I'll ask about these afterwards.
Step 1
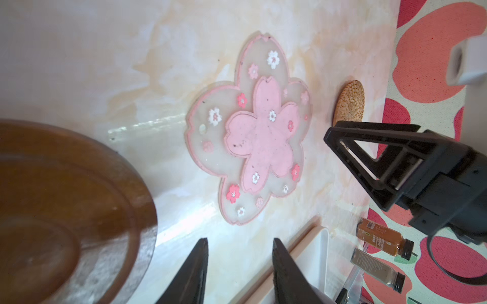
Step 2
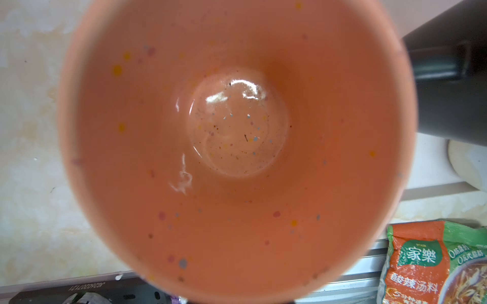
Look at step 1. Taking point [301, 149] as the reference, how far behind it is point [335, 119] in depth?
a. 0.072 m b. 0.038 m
b.
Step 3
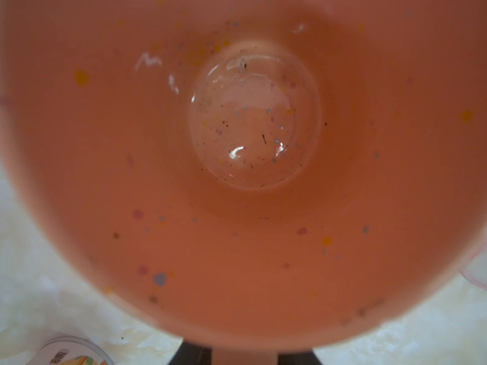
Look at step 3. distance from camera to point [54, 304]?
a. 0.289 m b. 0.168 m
b.
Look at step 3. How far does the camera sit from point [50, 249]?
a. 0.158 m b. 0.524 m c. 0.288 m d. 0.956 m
a.
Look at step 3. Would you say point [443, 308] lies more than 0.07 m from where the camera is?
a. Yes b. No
a.
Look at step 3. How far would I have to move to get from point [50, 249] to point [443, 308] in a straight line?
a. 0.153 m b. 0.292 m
b.
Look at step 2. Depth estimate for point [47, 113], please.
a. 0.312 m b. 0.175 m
b.
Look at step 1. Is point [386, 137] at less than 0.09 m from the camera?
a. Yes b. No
b.
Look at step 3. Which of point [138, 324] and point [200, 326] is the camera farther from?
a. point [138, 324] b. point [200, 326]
a.
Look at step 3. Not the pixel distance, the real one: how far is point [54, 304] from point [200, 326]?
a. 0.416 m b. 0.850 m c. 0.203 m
c.
